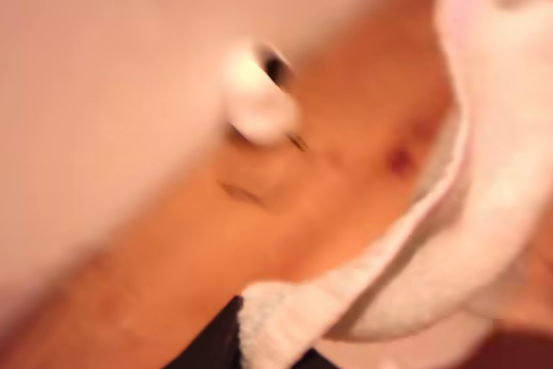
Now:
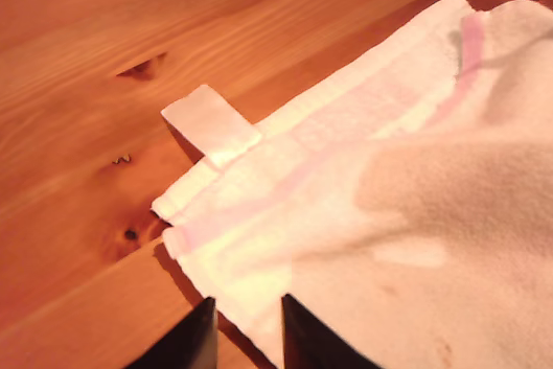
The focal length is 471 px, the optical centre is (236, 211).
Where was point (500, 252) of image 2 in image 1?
out of view
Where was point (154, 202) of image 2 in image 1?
out of view
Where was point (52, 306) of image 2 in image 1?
out of view
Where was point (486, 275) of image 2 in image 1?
out of view
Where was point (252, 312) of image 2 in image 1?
out of view
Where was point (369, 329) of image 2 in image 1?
out of view
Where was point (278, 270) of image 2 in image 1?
out of view
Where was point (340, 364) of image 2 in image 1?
on the gripper
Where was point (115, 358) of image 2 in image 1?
out of view
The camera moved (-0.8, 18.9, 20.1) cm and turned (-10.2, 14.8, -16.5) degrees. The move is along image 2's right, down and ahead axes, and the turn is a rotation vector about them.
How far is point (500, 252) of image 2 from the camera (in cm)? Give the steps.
In image 1: out of view, so can't triangulate
Depth by eye: about 21.6 cm
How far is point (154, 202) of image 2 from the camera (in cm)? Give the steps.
In image 1: out of view, so can't triangulate
Depth by eye: about 21.8 cm
